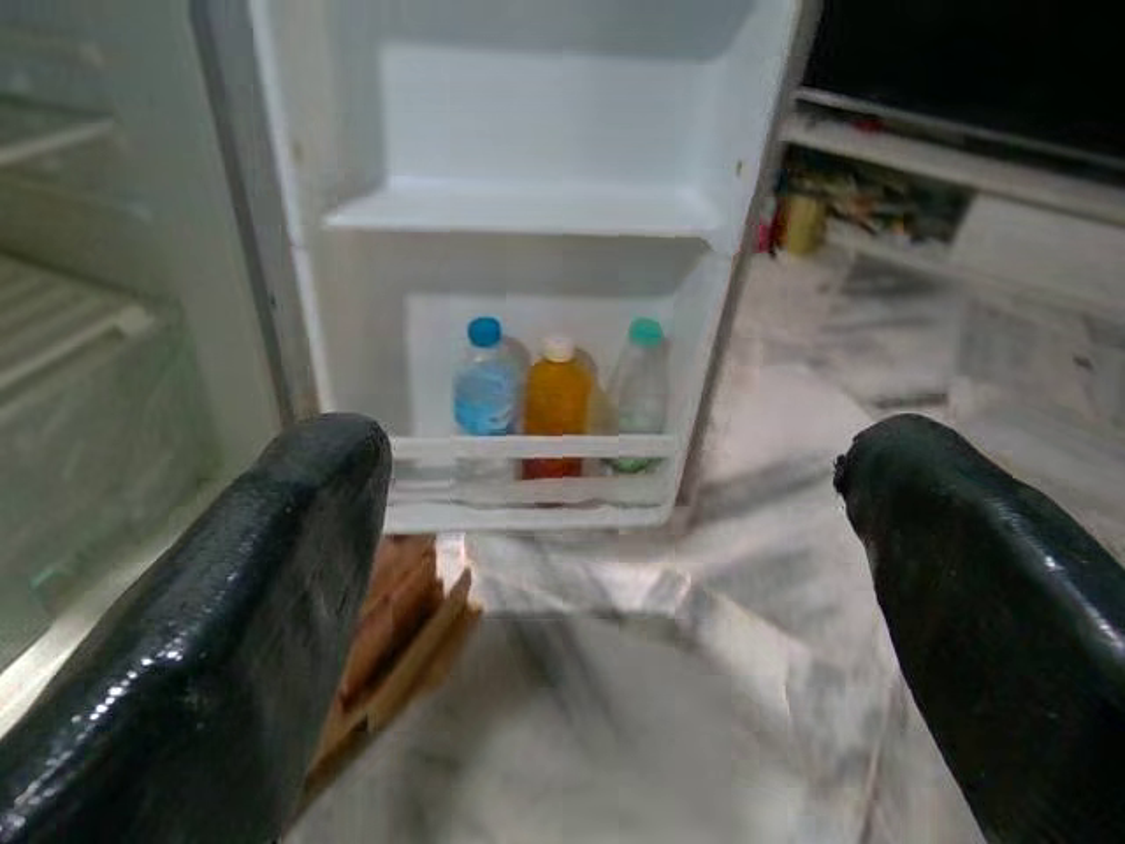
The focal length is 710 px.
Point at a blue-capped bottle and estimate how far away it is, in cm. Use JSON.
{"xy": [484, 378], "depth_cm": 65.6}
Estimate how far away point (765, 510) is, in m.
1.179
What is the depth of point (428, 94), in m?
0.557
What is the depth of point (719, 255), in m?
0.580
